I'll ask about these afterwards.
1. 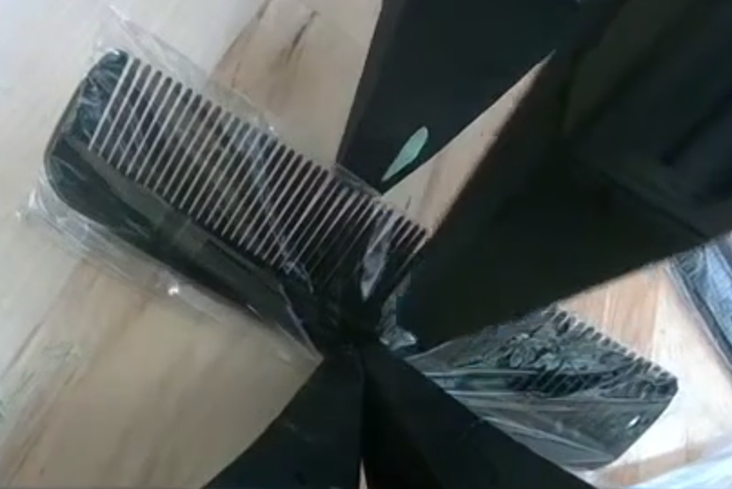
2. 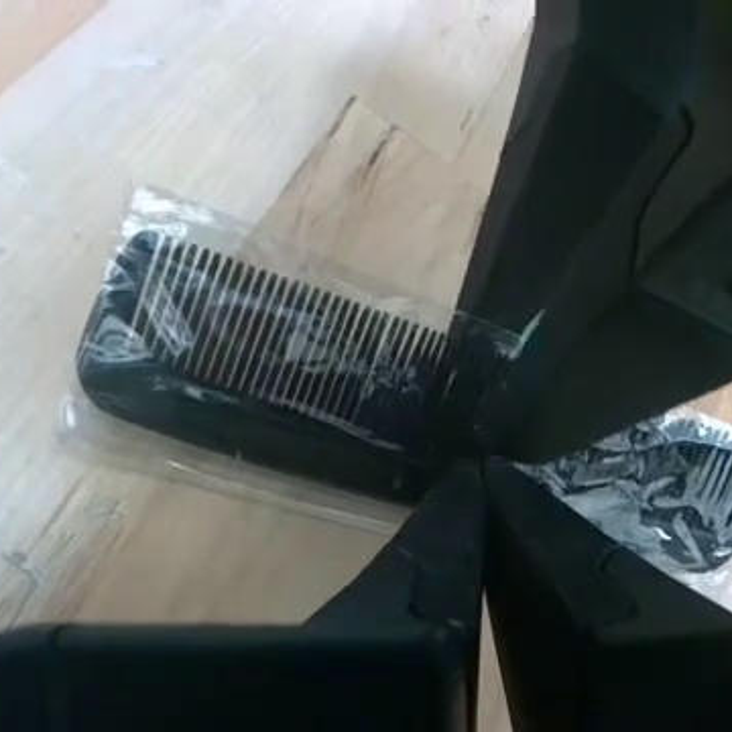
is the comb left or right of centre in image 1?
Left
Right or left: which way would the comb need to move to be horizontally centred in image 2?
Right
